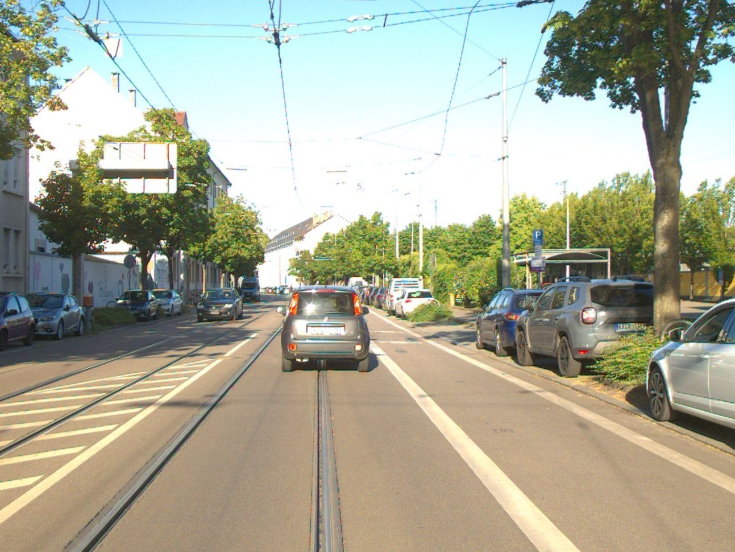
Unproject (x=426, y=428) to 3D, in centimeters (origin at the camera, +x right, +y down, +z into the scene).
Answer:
(64, 160, 1005)

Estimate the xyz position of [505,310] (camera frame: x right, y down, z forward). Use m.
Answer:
(3.09, 0.74, 20.75)

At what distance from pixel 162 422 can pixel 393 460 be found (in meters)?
3.32

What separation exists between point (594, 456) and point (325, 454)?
250 centimetres

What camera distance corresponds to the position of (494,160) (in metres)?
37.9

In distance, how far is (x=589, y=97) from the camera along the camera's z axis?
16935 mm

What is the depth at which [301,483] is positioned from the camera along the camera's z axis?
7.20 m

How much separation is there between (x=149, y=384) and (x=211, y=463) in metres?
6.69

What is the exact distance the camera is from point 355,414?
36.7 feet

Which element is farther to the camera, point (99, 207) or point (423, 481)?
point (99, 207)

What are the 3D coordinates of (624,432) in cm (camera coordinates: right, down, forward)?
(277, 161, 996)

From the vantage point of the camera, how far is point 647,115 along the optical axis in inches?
542

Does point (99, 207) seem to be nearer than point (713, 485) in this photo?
No

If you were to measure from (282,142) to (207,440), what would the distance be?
1734cm

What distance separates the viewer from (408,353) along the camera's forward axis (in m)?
21.6

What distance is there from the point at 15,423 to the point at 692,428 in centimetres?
763

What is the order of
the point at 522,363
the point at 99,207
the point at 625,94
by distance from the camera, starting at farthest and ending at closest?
the point at 99,207 > the point at 522,363 > the point at 625,94

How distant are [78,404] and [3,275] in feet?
81.0

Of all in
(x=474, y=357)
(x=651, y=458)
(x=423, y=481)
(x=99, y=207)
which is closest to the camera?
(x=423, y=481)

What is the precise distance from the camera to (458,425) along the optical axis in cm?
1024

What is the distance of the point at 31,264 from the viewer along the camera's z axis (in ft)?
124

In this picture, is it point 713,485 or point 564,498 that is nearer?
point 564,498

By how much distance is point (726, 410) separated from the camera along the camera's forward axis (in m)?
9.08
